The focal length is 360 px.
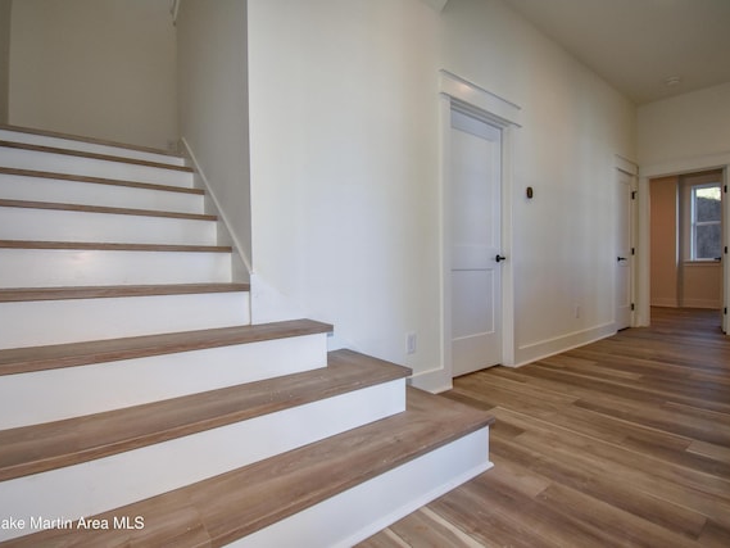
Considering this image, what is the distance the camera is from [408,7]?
214cm

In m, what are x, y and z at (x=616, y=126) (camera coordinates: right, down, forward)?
(2.94, -1.73, 4.34)

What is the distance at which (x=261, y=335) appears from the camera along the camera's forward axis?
1.31 meters

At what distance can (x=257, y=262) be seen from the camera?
5.28 feet

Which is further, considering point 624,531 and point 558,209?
point 558,209

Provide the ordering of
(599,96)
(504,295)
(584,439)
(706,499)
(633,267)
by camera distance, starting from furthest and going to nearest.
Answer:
1. (633,267)
2. (599,96)
3. (504,295)
4. (584,439)
5. (706,499)

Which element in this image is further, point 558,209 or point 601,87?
point 601,87

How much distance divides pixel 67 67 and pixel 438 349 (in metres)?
4.17

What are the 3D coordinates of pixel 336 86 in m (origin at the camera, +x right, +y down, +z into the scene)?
(-0.15, -0.97, 1.84)

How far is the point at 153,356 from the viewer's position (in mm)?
1093

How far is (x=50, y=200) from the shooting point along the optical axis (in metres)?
1.73

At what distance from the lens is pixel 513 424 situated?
73.4 inches

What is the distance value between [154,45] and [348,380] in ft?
14.2

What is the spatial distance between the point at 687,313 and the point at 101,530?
7.69 m

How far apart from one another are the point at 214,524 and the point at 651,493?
4.79 feet

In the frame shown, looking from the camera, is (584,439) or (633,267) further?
(633,267)

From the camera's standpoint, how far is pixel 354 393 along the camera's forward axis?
1.32 metres

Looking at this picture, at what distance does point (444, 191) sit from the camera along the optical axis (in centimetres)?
232

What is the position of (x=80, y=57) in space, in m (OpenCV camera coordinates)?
(-2.73, -2.07, 3.32)

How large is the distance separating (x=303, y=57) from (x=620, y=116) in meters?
4.38

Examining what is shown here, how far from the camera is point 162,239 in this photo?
6.05 ft

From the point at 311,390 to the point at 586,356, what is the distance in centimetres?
298

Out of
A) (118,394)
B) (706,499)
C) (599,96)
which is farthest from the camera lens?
(599,96)
